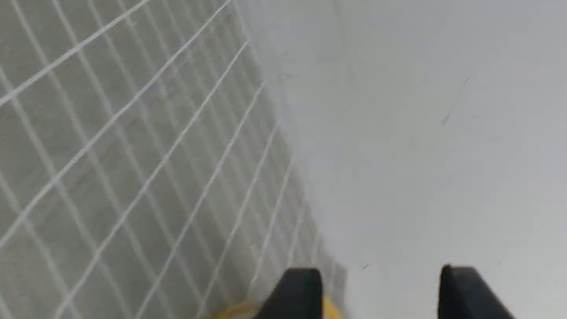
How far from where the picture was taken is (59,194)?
38.5cm

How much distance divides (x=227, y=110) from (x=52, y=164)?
0.975 ft

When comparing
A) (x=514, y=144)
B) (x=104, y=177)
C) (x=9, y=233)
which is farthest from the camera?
(x=514, y=144)

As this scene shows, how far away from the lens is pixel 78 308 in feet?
1.238

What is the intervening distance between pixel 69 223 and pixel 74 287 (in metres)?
0.034

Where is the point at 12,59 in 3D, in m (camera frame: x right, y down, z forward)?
(-0.137, -0.051, 0.377)

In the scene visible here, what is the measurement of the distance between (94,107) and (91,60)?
0.034 metres

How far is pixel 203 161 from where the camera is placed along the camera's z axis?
0.586 meters

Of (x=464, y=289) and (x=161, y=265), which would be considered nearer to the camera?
(x=464, y=289)

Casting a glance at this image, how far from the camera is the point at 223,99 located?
2.196ft

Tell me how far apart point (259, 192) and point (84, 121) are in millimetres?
292

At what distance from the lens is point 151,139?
19.95 inches

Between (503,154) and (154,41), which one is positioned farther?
(503,154)

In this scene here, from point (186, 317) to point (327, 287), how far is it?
0.385 metres

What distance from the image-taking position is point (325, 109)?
79.7 cm

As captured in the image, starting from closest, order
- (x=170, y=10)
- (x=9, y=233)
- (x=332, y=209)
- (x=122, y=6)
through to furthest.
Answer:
(x=9, y=233) → (x=122, y=6) → (x=170, y=10) → (x=332, y=209)

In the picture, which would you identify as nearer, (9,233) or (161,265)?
(9,233)

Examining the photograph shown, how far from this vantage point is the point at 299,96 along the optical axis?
79.3 cm

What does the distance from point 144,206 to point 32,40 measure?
0.421 ft

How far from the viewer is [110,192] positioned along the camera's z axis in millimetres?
437

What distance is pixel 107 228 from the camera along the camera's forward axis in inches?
16.57

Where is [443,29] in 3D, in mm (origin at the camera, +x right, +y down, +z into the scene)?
(166, -135, 719)

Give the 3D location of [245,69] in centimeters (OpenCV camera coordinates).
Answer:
(-4.1, -9.6, 75.8)
